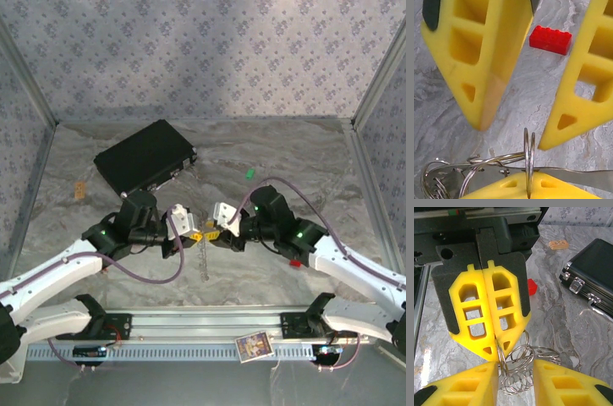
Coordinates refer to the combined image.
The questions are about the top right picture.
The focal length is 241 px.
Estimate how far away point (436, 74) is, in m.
0.384
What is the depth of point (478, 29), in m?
0.073
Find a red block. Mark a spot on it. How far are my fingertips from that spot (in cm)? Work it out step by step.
Where the fingertips would meet: at (527, 186), depth ≈ 9.3 cm
Red block: at (550, 40), depth ≈ 38.3 cm
Forward = object depth − fingertip depth = 38.3 − 9.3 = 29.0 cm
Right of the fingertips ≈ 4.1 cm
Down from the fingertips ≈ -12.5 cm
Total distance = √(forward² + right² + down²) = √(29.0² + 4.1² + (-12.5)²) = 31.8 cm
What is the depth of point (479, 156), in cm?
29.5
